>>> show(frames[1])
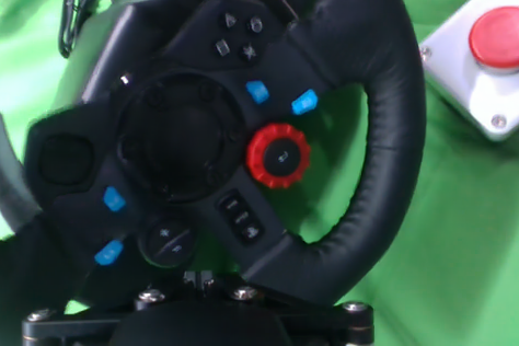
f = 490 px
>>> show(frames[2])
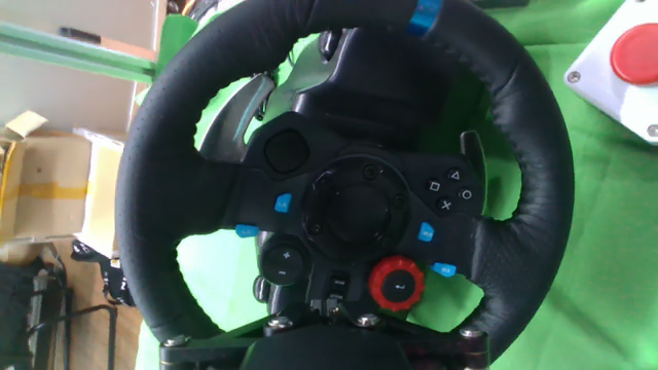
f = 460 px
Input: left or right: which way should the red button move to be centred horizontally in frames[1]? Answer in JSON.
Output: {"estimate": "left"}
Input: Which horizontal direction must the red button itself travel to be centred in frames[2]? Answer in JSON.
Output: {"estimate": "left"}
